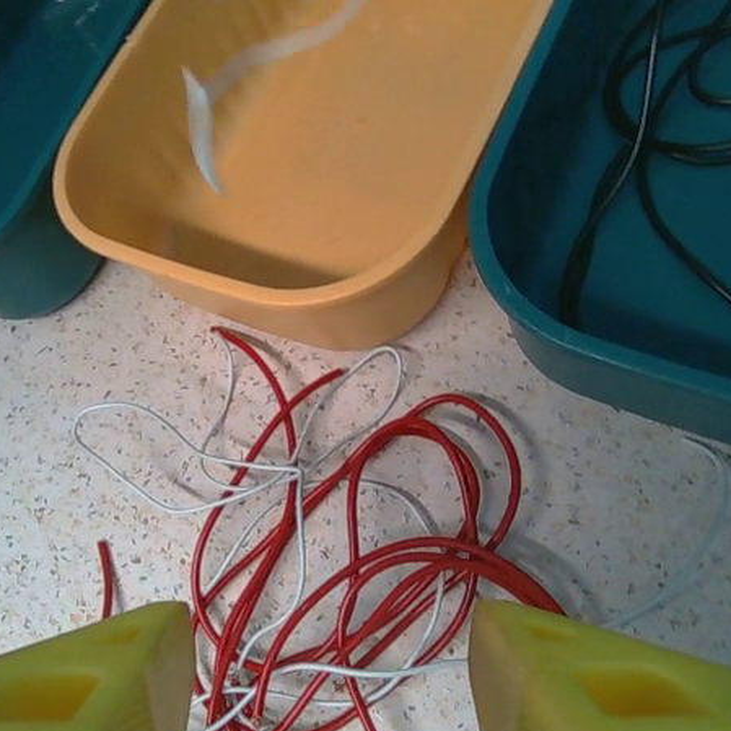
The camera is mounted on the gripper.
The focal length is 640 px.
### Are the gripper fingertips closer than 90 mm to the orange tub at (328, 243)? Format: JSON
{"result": false}

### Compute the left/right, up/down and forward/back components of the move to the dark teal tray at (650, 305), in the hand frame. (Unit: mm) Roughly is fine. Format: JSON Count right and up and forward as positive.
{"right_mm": 116, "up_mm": 1, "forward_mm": 151}

